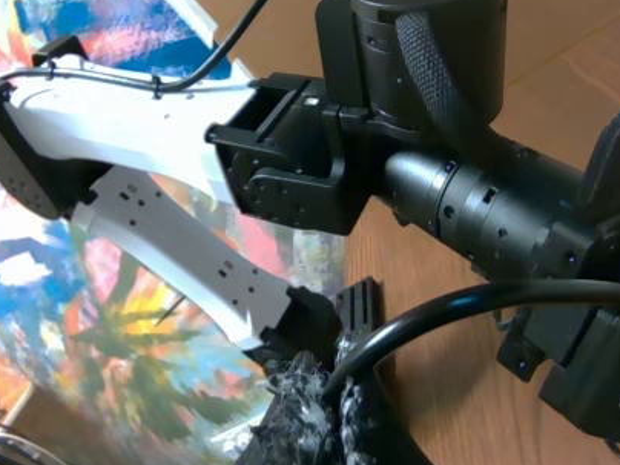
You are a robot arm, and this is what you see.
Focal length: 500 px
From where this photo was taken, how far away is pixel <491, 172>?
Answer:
19.5 centimetres
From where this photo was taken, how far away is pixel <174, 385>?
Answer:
135.6 centimetres
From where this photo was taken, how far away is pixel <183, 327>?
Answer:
123.4 centimetres
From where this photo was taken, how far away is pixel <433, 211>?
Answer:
20.7 centimetres
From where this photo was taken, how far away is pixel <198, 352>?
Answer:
127.7 centimetres
